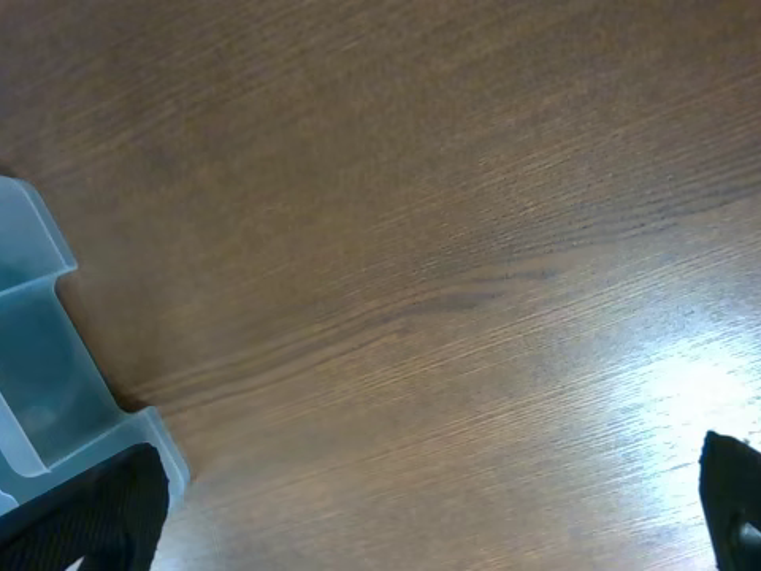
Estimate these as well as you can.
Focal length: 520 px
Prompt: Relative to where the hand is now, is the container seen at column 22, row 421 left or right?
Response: The answer is left.

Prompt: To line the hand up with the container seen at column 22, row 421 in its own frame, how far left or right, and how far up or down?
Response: Move 19.9 cm left and 10.1 cm down.

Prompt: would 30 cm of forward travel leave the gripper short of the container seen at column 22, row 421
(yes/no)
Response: no

